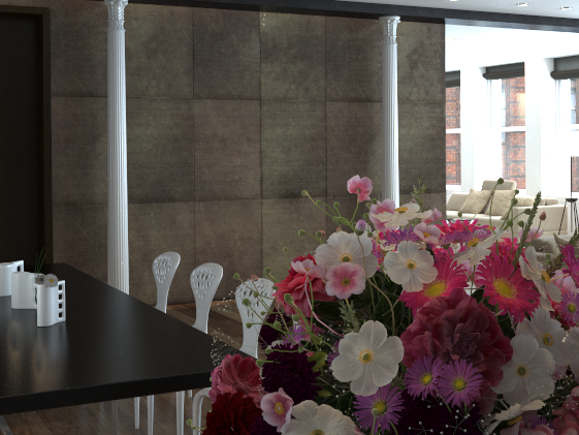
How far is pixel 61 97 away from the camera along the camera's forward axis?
840cm

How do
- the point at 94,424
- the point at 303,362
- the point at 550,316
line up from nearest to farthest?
the point at 303,362
the point at 550,316
the point at 94,424

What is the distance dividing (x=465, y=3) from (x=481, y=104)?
781cm

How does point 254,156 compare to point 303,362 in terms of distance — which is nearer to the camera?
point 303,362

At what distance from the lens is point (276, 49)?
366 inches

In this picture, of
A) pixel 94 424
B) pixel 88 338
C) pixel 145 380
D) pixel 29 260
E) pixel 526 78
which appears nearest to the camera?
pixel 145 380

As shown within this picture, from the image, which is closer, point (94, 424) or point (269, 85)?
point (94, 424)

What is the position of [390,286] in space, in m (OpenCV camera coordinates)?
(0.11, 0.08, 1.03)

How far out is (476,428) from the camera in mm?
878

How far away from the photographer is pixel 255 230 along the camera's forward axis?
934cm

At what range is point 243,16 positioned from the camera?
29.9ft

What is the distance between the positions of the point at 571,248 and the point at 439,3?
8.72 metres

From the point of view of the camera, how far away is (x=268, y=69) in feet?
30.5

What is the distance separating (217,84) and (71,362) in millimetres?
5896

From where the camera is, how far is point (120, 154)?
8363mm

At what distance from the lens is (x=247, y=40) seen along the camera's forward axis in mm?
9155

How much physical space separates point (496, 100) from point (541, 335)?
16428 millimetres

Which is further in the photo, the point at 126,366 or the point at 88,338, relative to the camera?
the point at 88,338

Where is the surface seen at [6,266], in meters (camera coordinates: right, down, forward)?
(-1.52, 0.26, 5.00)

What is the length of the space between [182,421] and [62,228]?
176 inches

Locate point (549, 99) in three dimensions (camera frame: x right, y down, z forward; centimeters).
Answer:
(440, -199, 1527)

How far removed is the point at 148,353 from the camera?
357 centimetres

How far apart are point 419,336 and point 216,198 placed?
27.2 ft
